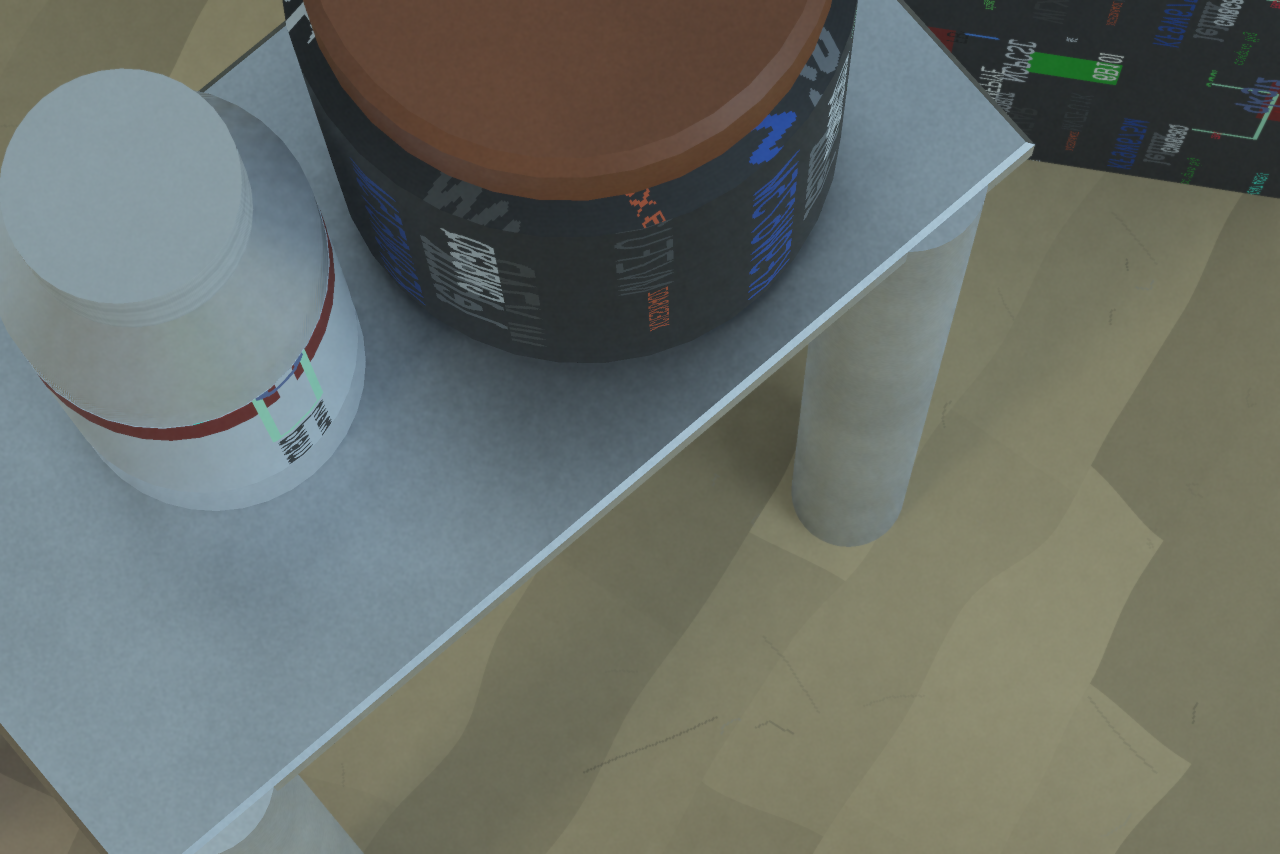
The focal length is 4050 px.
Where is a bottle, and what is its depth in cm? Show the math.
Location: (177, 289)
Edges: (43, 382), (311, 190)
Apparent size = √((311 - 43)² + (382 - 190)²) = 330 px
True size ≈ 4.3 cm
Distance = focal length · true size / apparent size = 4050 · 4.3 / 330 = 52.8 cm
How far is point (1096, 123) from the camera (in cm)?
83.3
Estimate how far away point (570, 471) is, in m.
0.596
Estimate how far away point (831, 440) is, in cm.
75.2
